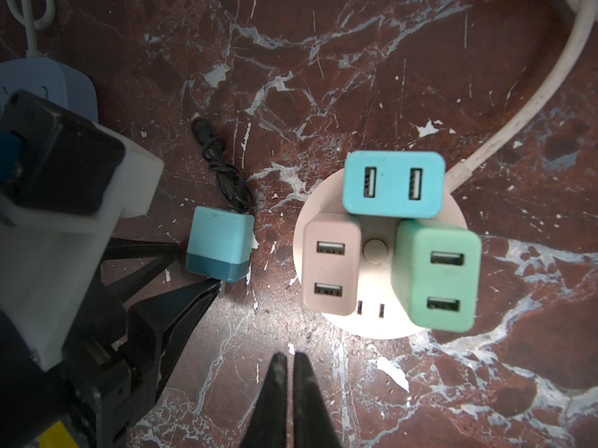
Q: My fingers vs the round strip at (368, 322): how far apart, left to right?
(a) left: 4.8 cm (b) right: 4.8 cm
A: b
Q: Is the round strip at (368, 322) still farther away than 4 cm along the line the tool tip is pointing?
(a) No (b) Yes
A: b
